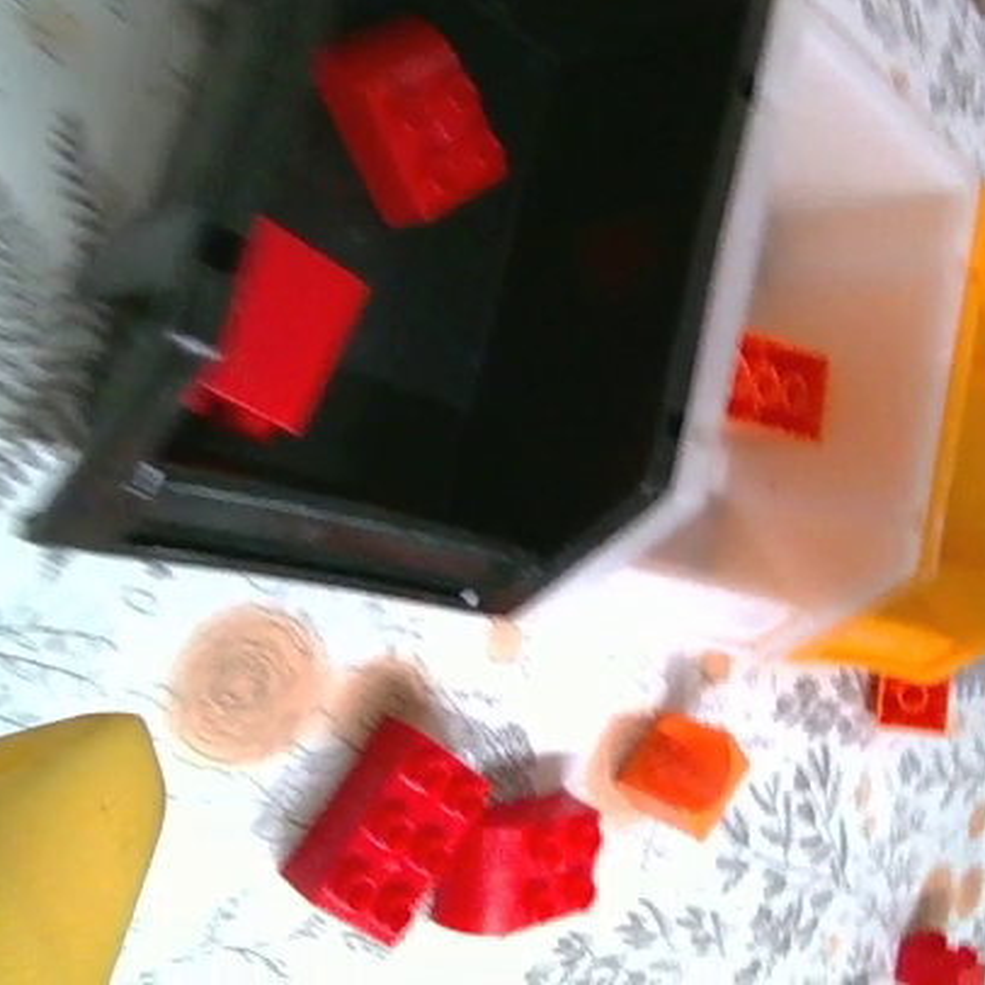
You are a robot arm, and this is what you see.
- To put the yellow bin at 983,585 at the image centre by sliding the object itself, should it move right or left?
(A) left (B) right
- A
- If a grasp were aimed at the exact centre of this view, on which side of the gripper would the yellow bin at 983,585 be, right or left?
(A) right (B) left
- A
